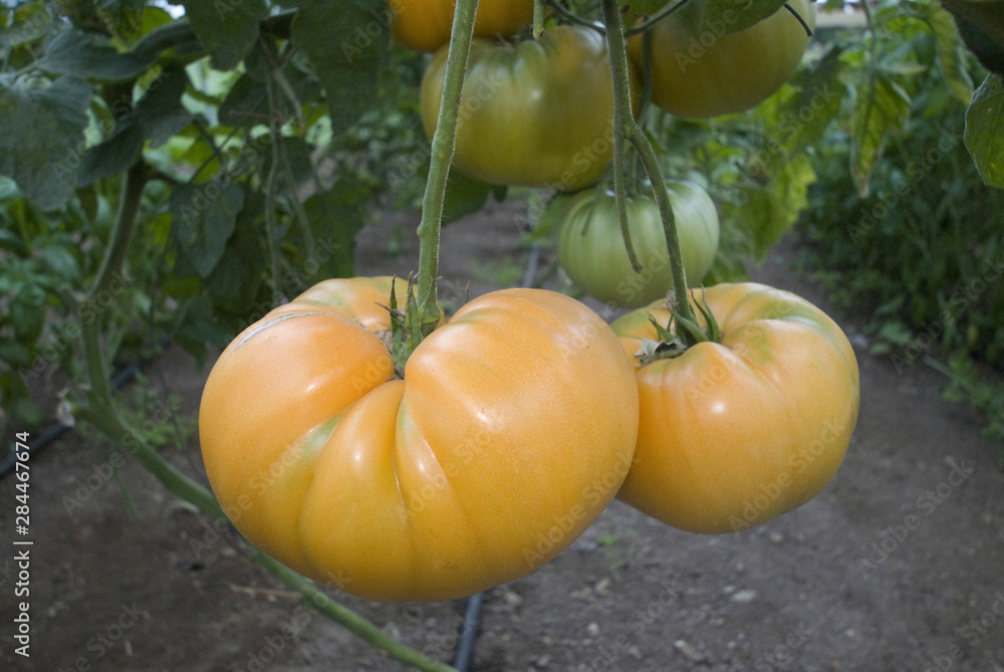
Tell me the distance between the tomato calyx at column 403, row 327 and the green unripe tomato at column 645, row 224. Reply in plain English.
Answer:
My estimate is 0.17m.
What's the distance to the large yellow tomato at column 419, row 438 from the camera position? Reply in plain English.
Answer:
Roughly 0.33m from the viewpoint.
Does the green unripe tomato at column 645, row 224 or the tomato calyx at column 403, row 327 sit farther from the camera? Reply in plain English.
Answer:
The farther one is the green unripe tomato.
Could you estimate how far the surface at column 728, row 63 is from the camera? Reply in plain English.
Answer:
0.44m.
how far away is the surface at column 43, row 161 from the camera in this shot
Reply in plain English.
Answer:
0.43m.
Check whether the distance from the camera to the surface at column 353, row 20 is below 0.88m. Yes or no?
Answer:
yes
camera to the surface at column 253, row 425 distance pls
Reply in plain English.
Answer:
About 0.34m.
